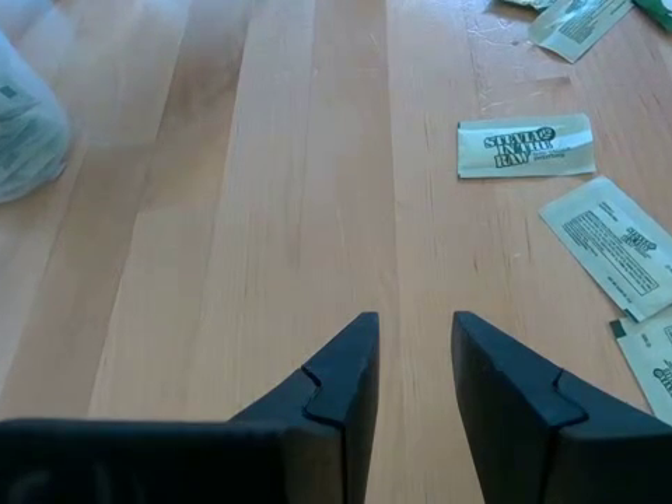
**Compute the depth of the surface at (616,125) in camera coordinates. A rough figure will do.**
Approximately 21cm

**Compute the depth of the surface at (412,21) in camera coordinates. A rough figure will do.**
Approximately 27cm

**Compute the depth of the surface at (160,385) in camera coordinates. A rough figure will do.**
Approximately 20cm

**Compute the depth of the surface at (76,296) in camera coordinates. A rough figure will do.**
Approximately 23cm

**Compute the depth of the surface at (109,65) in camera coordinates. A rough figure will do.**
Approximately 32cm

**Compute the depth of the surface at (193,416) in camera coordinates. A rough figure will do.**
Approximately 19cm

